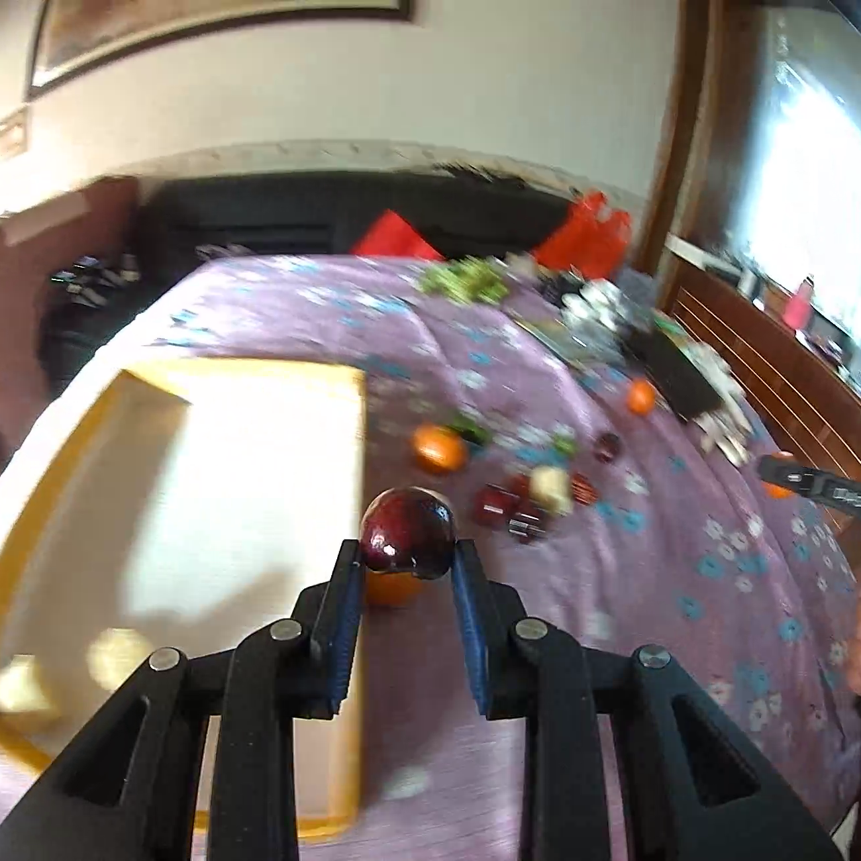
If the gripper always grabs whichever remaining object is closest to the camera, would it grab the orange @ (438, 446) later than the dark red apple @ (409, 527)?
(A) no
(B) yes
B
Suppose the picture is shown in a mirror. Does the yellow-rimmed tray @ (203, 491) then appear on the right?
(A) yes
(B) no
A
